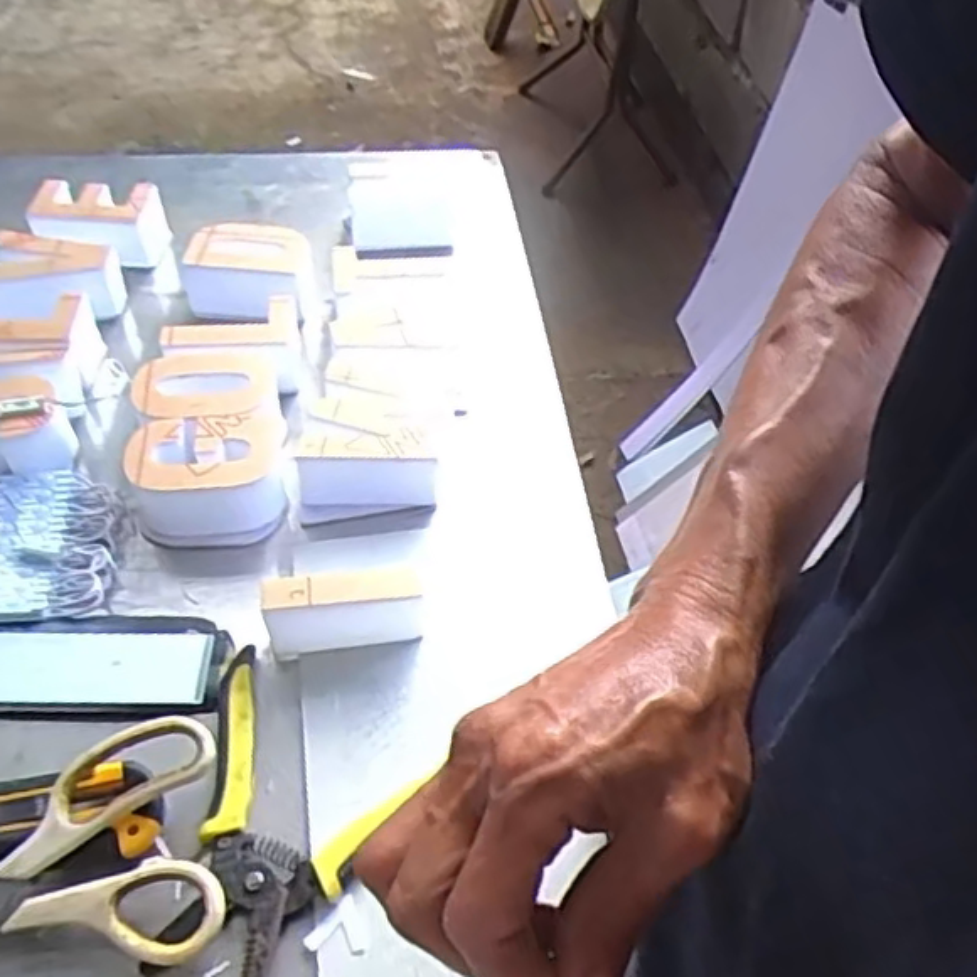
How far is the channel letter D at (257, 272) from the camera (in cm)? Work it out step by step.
Edge pixels: (180, 272), (314, 272)
Actual size ≈ 9.7 cm
Size in pixels = 314 − 180 = 134 px
Focal length ≈ 960 px
Distance = focal length × actual size ÷ size in pixels = 960 × 9.7 ÷ 134 = 69.5 cm
